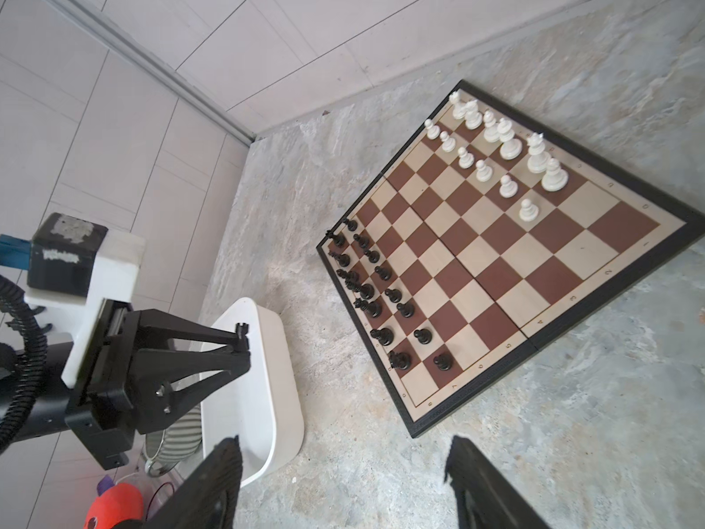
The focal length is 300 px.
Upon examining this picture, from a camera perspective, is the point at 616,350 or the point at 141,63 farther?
the point at 141,63

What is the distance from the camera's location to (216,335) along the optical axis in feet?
0.756

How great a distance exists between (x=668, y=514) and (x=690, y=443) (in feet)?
0.156

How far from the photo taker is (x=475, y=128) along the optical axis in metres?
0.374

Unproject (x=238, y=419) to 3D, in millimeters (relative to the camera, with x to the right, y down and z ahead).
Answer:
(-193, 245, 481)

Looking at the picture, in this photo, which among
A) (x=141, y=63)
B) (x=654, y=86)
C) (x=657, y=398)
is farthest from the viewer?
(x=141, y=63)

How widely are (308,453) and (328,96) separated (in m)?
0.596

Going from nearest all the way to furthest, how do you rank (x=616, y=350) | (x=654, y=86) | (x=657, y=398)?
(x=657, y=398) < (x=616, y=350) < (x=654, y=86)

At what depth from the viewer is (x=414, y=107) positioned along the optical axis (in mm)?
467

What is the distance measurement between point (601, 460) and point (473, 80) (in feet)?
1.354

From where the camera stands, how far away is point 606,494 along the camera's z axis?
0.721ft

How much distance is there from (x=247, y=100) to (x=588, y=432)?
2.581 ft

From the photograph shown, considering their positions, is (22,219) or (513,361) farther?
(22,219)

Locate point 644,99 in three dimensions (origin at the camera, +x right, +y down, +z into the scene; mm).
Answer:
(267, -140, 294)

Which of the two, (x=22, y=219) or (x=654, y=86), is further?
(x=22, y=219)

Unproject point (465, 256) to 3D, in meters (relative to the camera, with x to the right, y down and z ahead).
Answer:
(0.122, -0.007, 0.329)

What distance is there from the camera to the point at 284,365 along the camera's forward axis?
43.1 centimetres

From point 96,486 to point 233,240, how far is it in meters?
0.584

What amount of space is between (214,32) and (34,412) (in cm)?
60.3

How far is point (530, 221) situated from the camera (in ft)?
0.993

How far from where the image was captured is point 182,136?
712mm

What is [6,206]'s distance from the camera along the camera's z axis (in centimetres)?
50.7

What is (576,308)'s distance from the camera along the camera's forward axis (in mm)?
257
